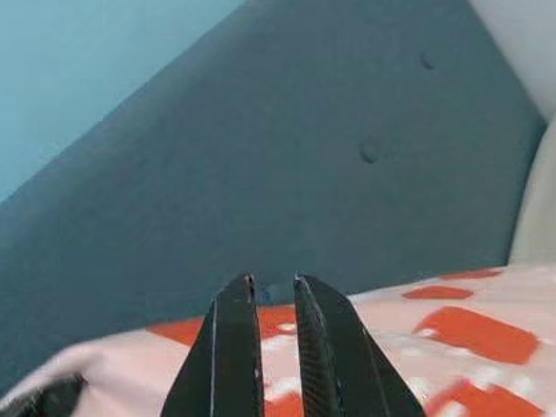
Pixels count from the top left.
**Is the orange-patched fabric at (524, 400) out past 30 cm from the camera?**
Nope

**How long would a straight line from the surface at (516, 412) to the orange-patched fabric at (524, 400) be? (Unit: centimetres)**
0.7 cm

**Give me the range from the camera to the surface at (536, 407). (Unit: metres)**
0.140 m

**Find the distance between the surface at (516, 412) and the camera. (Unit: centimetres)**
13.7 cm

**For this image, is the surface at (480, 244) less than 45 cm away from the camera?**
Nope

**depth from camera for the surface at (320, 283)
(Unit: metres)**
0.103 m

